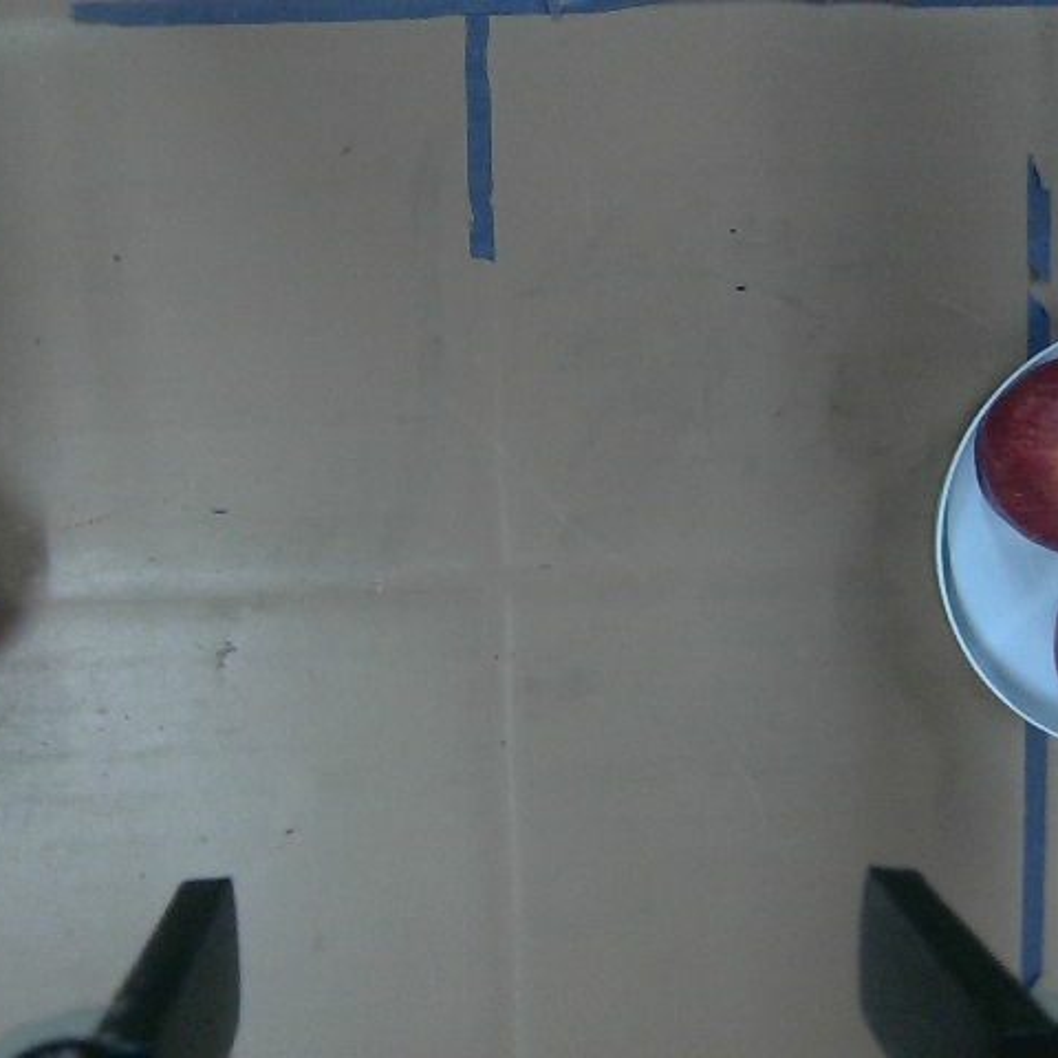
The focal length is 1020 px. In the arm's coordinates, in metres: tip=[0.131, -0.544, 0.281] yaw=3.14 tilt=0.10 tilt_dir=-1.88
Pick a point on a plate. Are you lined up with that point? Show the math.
Plate: pixel (1003, 585)
Spot straight below the gripper: (483, 659)
Gap right in the picture ≈ 0.222 m
Gap up in the picture ≈ 0.026 m
Picture right, in the arm's axes = (cos(yaw), sin(yaw)) = (cos(3.14), sin(3.14)) = (-1.000, 0.002)
Picture up, in the arm's axes = (-sin(yaw), cos(yaw)) = (-0.002, -1.000)
Move = gap right × picture right + gap up × picture up = 0.222 × (-1.000, 0.002) + 0.026 × (-0.002, -1.000) = (-0.222, -0.026) m
Goal = tip + move = (0.131, -0.544) + (-0.222, -0.026) = (-0.091, -0.570) m
Distance to move = √((-0.222)² + (-0.026)²) = 0.224 m
Lined up (within 0.02 m)? 0.224 ≥ 0.02, so no
